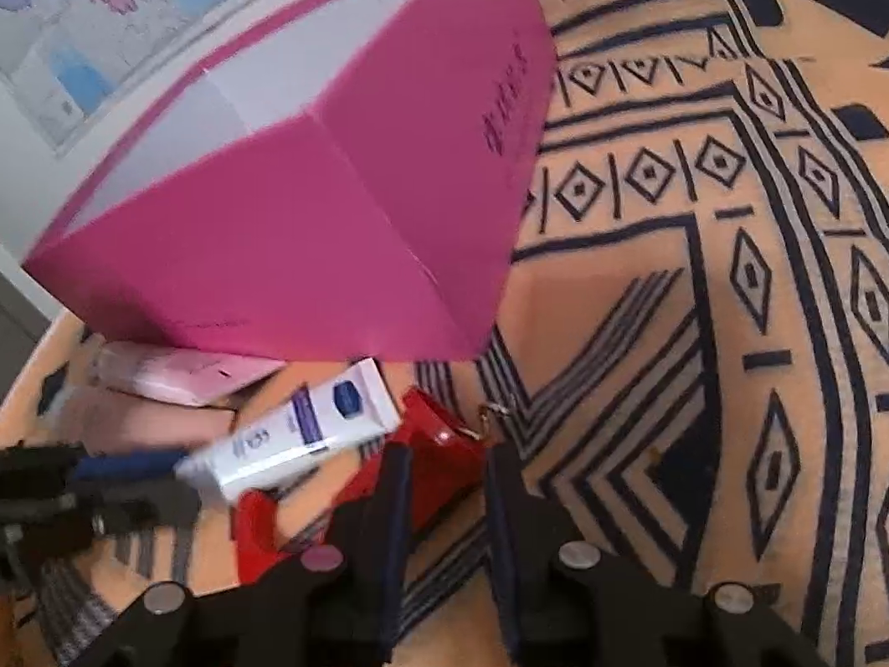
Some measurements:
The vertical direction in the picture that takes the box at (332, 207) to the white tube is down.
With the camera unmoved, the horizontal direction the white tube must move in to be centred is right.
